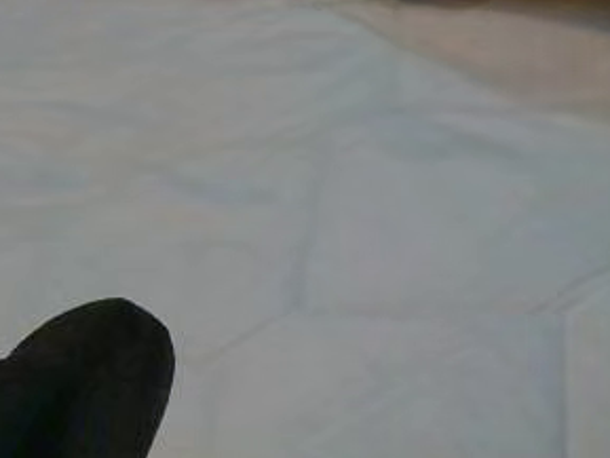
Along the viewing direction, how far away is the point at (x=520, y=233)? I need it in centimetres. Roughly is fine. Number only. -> 32
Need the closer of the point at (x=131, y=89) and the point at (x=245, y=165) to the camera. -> point at (x=245, y=165)
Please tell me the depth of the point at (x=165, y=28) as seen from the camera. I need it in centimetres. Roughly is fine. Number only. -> 48
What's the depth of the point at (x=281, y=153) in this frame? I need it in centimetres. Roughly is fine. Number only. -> 38
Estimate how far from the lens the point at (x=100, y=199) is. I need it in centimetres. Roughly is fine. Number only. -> 39
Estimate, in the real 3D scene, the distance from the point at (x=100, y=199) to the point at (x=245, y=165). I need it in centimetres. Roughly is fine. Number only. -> 7
